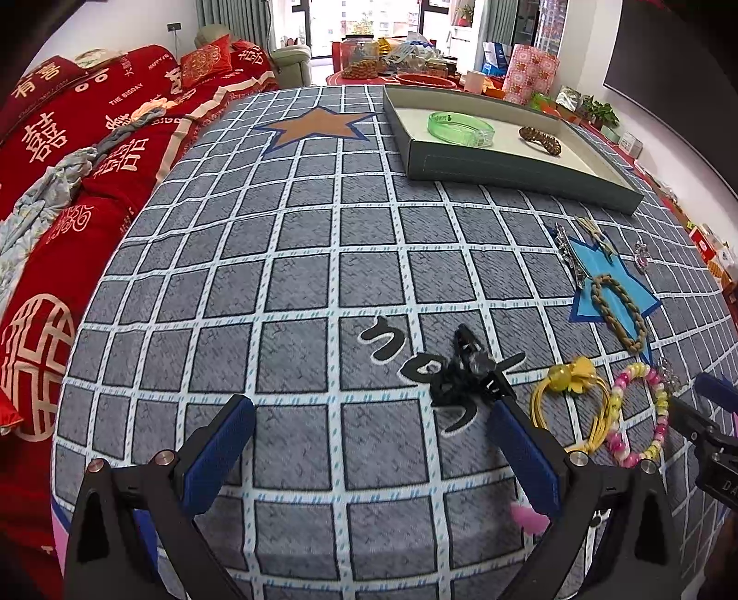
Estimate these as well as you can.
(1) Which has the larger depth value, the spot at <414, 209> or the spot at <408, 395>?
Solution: the spot at <414, 209>
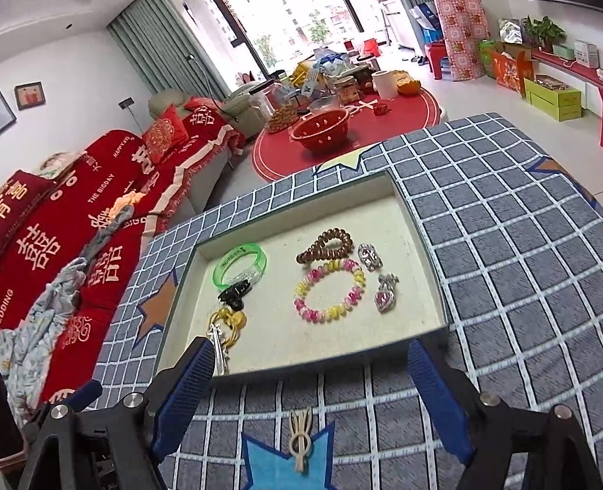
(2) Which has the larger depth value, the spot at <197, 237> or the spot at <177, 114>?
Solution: the spot at <177, 114>
